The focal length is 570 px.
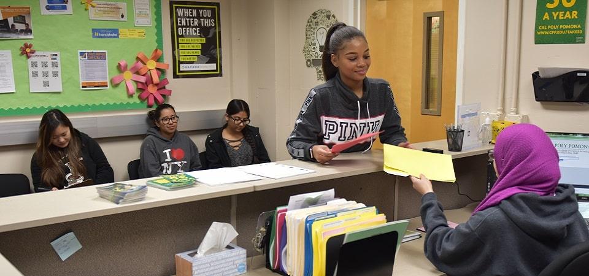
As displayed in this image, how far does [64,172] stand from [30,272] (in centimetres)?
202

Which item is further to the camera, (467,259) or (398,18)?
(398,18)

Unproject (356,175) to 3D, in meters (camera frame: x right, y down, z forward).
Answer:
(0.26, 0.16, 2.44)

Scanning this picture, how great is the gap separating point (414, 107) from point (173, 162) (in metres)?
1.80

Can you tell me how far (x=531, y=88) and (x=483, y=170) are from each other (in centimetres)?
51

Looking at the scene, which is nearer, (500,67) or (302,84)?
(500,67)

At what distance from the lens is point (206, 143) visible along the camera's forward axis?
4426 mm

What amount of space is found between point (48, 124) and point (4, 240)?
6.78ft

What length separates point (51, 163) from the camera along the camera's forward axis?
3.67 m

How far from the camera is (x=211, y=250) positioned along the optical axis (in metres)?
2.00

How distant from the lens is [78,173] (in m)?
3.74

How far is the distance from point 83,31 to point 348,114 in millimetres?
2442

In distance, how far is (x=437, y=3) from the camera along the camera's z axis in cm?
399

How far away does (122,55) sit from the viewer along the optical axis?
4289 millimetres

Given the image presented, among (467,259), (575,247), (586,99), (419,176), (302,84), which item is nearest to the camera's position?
(575,247)

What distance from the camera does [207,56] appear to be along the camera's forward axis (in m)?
4.68

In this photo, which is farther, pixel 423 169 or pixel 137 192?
pixel 423 169

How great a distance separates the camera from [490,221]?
169 cm

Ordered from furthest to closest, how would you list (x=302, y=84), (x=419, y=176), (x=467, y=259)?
(x=302, y=84) > (x=419, y=176) > (x=467, y=259)

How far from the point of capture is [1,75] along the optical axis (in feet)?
12.6

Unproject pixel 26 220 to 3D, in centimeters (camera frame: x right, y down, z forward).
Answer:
(-76, 23, 162)

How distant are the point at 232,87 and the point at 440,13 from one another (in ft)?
5.95

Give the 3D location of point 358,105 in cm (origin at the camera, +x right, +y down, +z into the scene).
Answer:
(28, -14, 255)
